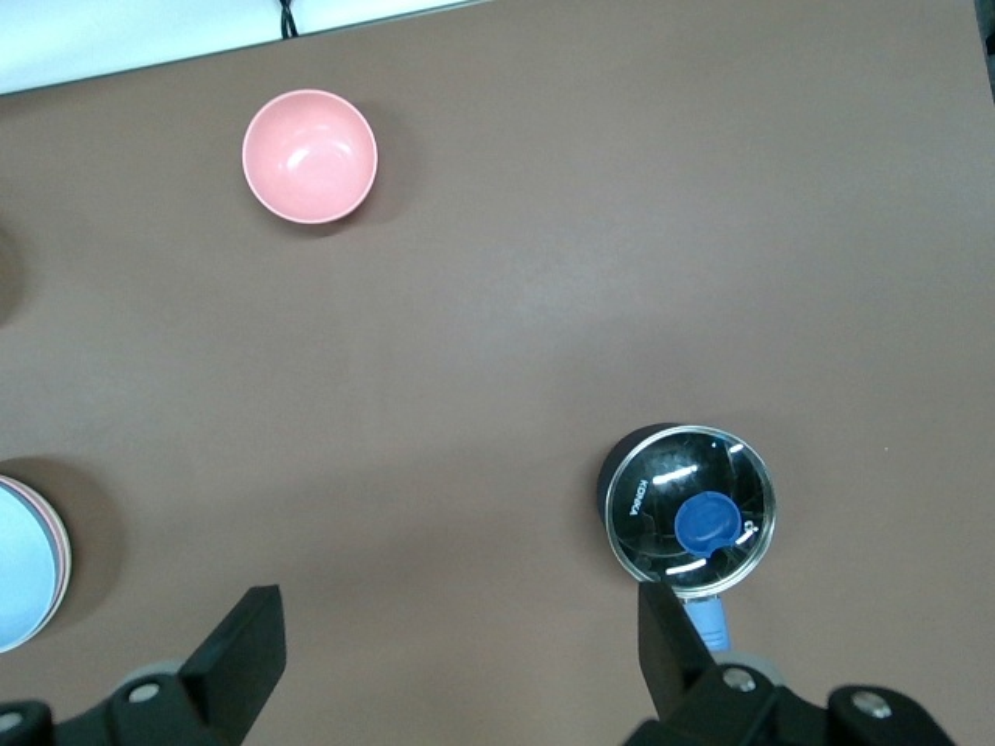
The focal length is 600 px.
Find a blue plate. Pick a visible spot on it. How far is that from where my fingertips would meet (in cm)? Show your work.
Where the fingertips would meet: at (461, 594), depth ≈ 16.4 cm
Blue plate: at (14, 568), depth ≈ 63.5 cm
Ahead = object depth − fingertip depth = 63.5 − 16.4 = 47.1 cm
Right of the fingertips ≈ -50.7 cm
Down from the fingertips ≈ 14.5 cm
Straight-line distance = √(ahead² + right² + down²) = √(47.1² + (-50.7)² + 14.5²) = 70.7 cm
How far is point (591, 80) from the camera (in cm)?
66.5
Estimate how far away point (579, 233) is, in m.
0.670
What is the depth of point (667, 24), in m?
0.664
